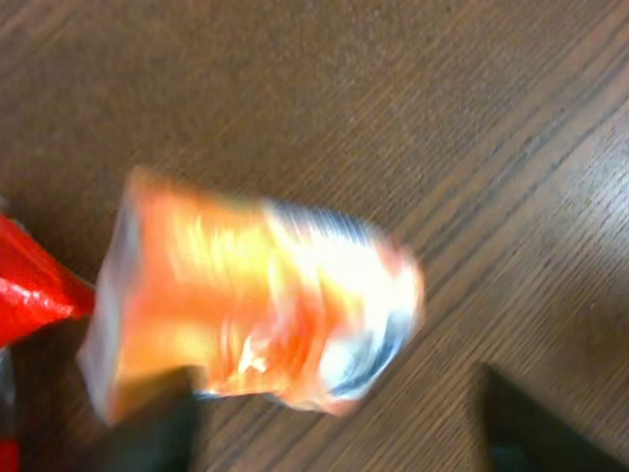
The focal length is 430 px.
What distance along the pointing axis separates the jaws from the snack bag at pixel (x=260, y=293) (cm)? 2.9 cm
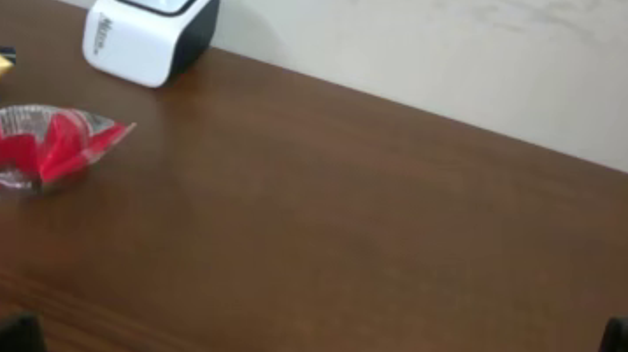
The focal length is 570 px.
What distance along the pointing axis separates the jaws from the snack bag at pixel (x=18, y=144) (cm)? 23.1 cm
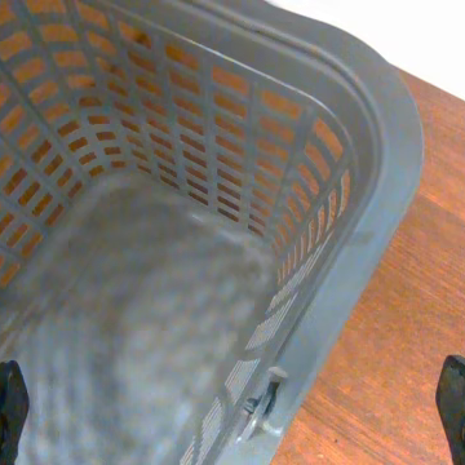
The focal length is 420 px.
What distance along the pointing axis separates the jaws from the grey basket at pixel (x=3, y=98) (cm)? 27.8 cm
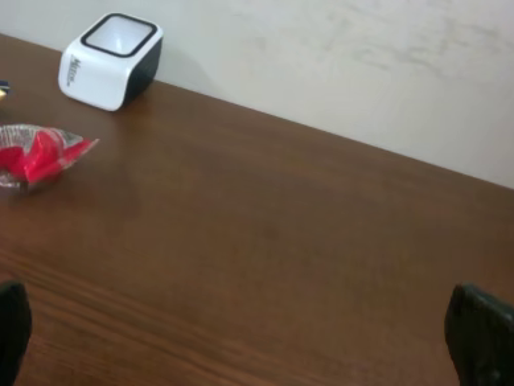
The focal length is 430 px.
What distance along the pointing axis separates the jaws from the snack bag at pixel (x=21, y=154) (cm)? 23.5 cm
